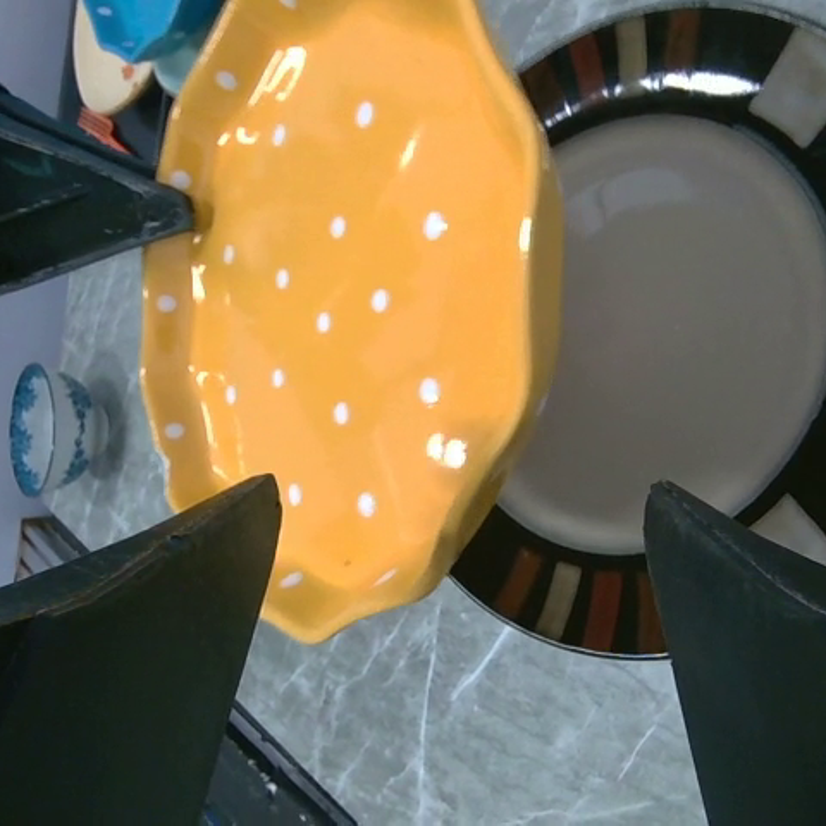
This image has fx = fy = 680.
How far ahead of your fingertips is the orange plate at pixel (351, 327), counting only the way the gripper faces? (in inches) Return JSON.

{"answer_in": 2.6}

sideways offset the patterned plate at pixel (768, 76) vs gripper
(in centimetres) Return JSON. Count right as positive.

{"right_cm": 9.3}

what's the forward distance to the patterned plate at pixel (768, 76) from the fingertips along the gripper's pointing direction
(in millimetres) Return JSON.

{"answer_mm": 131}

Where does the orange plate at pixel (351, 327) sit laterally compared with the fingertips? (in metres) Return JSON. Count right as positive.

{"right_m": -0.034}

